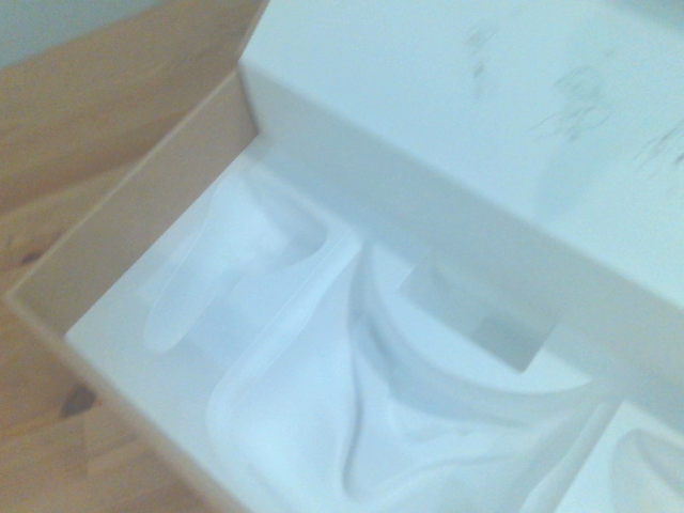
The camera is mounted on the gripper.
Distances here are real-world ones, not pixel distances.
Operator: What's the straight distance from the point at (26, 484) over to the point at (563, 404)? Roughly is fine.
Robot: They're about 36 cm apart.
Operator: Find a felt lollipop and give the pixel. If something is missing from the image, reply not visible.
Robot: not visible
